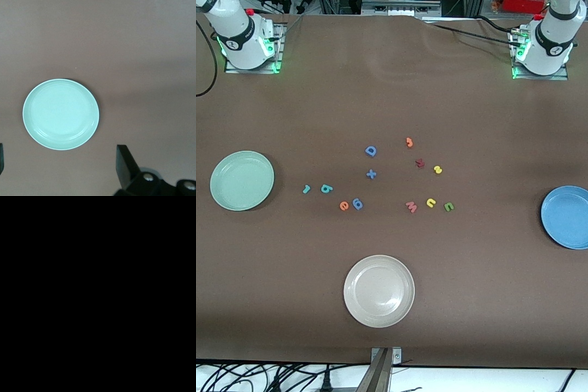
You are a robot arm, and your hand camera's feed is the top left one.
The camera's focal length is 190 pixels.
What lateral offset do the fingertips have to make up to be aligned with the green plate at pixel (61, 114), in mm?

21 left

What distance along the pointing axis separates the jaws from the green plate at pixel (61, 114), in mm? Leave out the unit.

351

